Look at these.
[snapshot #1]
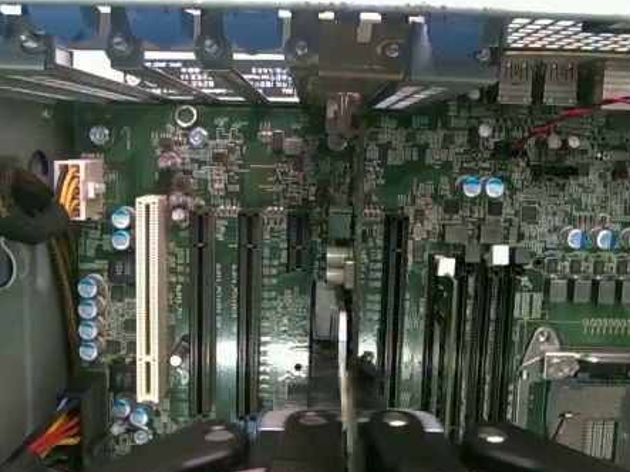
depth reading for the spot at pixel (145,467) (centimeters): 9.2
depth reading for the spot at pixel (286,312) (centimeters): 24.4
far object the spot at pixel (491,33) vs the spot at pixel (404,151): spot at pixel (404,151)
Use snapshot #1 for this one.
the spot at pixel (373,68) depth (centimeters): 12.3
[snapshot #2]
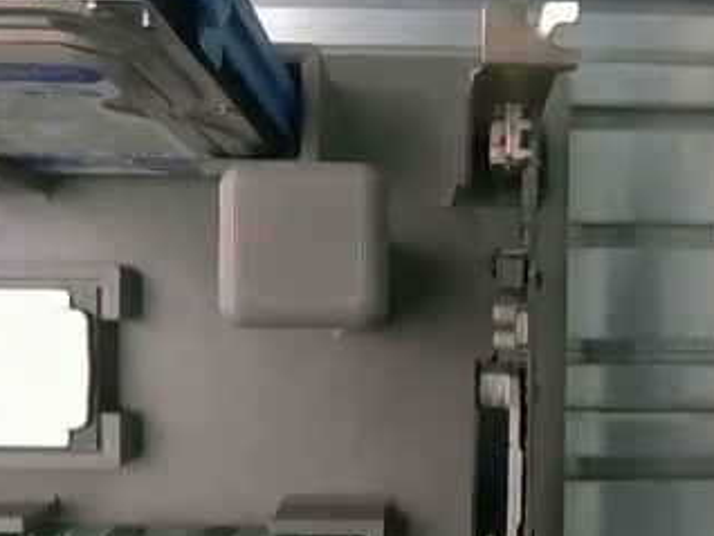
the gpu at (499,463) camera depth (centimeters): 21.5
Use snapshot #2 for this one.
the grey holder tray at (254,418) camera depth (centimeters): 29.3
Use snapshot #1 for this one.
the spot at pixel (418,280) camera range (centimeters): 24.2
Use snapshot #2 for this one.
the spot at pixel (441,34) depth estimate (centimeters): 30.3
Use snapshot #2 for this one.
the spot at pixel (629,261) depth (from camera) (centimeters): 29.3
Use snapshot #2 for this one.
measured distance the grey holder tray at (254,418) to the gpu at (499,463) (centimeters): 10.4
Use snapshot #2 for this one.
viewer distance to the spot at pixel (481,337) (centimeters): 29.0
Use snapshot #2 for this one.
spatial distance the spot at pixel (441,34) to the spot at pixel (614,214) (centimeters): 8.3
